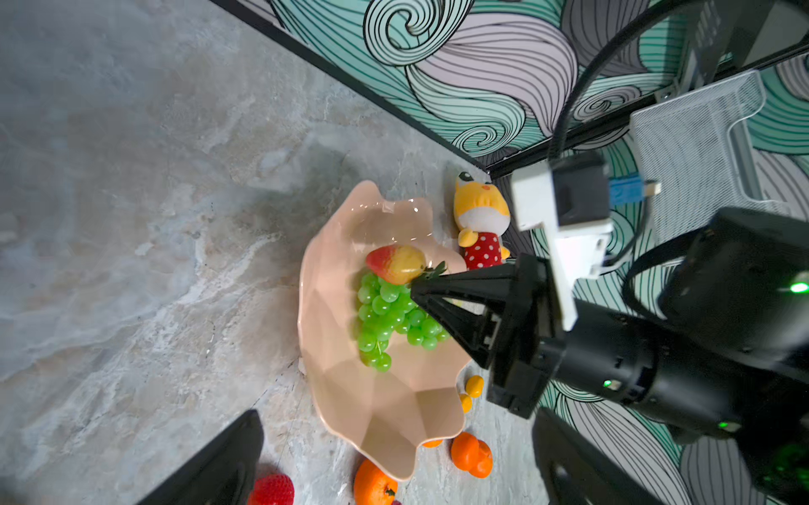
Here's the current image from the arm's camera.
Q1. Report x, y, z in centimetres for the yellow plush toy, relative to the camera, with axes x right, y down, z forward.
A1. 13.9, -7.8, 47.5

